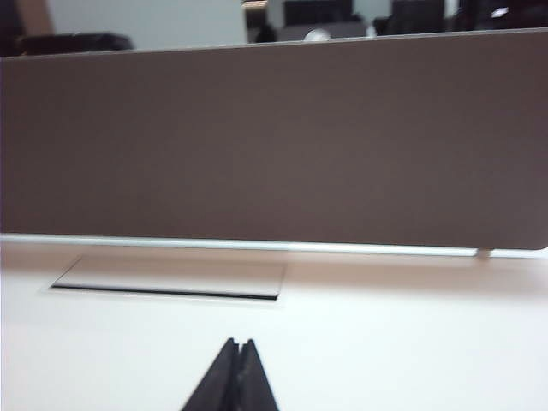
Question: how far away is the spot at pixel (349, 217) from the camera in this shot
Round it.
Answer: 62 cm

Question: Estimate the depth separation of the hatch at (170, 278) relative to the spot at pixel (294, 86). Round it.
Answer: 11 cm

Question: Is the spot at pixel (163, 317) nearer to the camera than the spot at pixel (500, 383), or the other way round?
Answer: the spot at pixel (500, 383)

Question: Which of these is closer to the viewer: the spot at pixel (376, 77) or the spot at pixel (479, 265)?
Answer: the spot at pixel (376, 77)

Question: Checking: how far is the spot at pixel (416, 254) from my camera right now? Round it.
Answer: 67 cm

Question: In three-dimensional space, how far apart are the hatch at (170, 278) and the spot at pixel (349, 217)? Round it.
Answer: 30 cm

